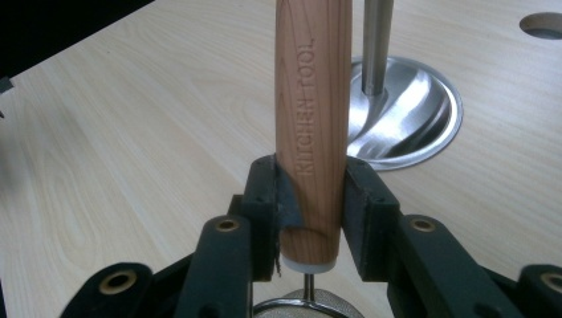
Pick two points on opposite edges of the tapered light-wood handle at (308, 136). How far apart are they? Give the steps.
True span ≈ 2.1 cm
Opposite edges: (276, 136), (346, 136)
Apparent span = 346 - 276 = 70 px
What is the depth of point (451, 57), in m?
0.280
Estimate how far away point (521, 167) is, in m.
0.201
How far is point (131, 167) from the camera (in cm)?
27.6
